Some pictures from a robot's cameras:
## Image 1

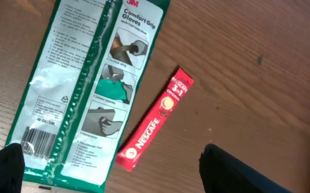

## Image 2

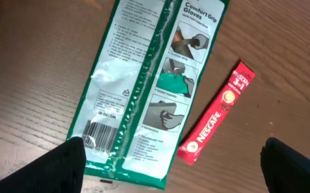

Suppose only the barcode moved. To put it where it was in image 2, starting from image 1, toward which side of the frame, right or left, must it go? right
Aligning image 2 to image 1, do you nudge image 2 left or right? left
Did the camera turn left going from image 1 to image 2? yes
